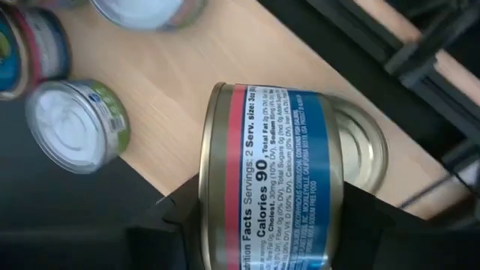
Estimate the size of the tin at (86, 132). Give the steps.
Real size ≈ 8.0 cm
Edges: (51, 81), (106, 162)
Size in pixels = √((106 − 51)² + (162 − 81)²) = 98 px
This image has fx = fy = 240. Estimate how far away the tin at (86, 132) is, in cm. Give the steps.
Distance = focal length × real size / size in pixels = 240 × 8.0 / 98 = 19.6 cm
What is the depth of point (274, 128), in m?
0.074
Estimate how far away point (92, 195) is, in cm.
35.1
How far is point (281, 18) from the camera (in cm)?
18.8
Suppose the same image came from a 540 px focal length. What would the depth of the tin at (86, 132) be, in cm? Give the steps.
Distance = focal length × real size / size in pixels = 540 × 8.0 / 98 = 44.1 cm
